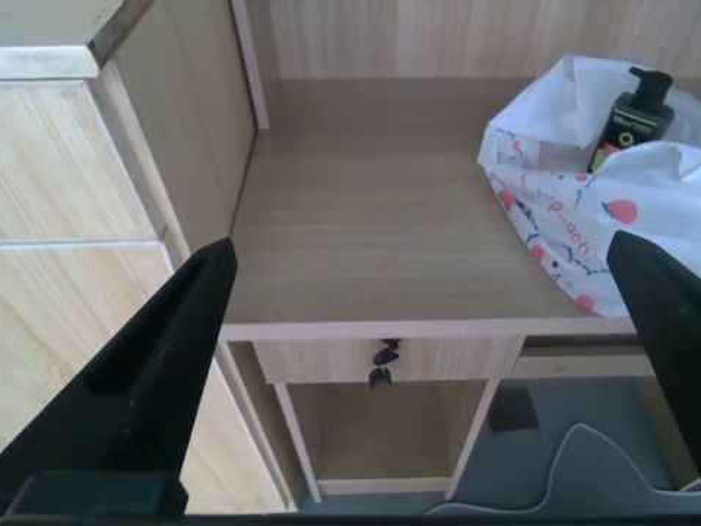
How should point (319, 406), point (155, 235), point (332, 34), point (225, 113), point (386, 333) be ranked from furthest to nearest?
point (319, 406), point (332, 34), point (225, 113), point (386, 333), point (155, 235)

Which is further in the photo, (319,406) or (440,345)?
(319,406)

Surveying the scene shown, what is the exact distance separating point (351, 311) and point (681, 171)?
12.90 inches

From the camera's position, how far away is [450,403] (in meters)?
0.895

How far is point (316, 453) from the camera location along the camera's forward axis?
892 mm

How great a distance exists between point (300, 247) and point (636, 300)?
1.426 ft

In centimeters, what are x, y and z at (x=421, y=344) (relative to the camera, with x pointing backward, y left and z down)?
(-50.8, -7.6, 8.7)

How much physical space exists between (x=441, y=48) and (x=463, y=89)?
2.65 inches

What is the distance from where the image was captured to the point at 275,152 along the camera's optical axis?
63.8 cm

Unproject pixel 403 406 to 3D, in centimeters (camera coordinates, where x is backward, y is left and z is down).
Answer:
(-98.8, -11.1, 30.1)

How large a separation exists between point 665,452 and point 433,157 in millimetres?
932

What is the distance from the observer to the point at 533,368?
0.551 metres

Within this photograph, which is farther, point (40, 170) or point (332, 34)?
point (332, 34)

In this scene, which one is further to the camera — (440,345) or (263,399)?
(263,399)

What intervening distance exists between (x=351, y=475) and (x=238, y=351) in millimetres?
493

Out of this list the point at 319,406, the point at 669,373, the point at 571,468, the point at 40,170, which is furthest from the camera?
the point at 571,468

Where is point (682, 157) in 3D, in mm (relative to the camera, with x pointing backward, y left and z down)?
(-417, -298, -95)

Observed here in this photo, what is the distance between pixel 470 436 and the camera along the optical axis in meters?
0.737

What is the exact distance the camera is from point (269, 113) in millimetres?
672

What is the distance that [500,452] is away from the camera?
41.85 inches

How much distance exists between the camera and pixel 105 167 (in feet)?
1.098

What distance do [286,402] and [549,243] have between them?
1.303 ft

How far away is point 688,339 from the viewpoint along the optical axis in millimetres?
90
